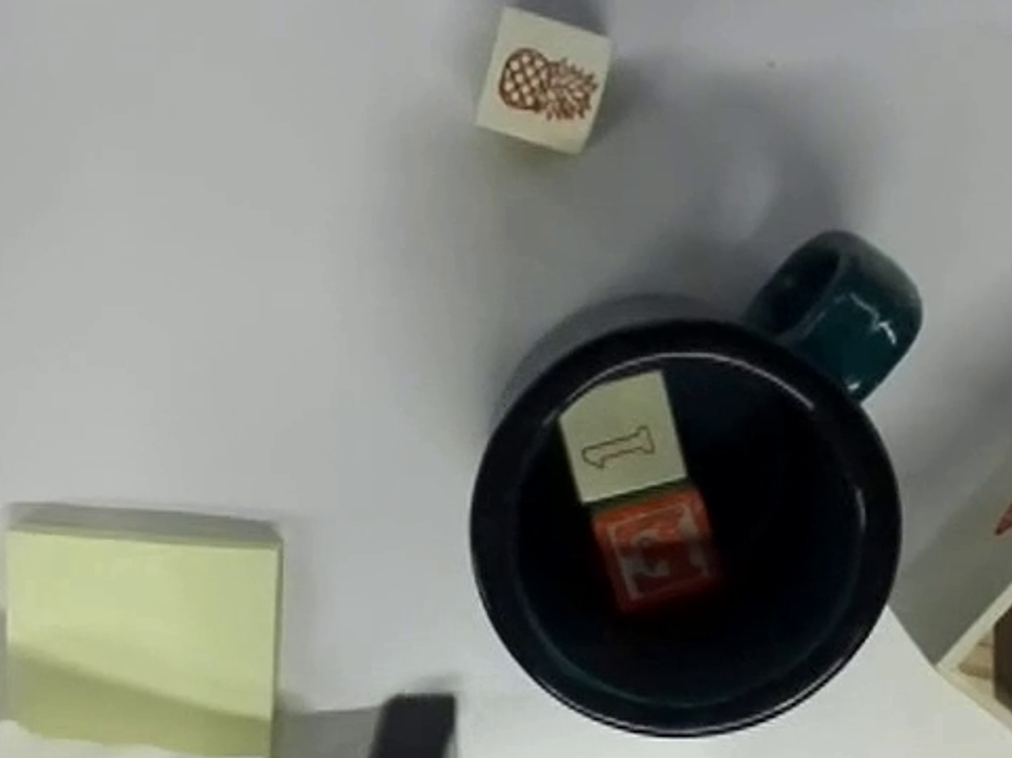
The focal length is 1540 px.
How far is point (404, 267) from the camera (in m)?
0.43
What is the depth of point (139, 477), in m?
0.45
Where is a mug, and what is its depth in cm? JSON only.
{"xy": [689, 668], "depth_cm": 40.1}
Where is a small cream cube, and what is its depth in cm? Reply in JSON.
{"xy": [549, 59], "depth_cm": 39.3}
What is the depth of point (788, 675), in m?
0.39
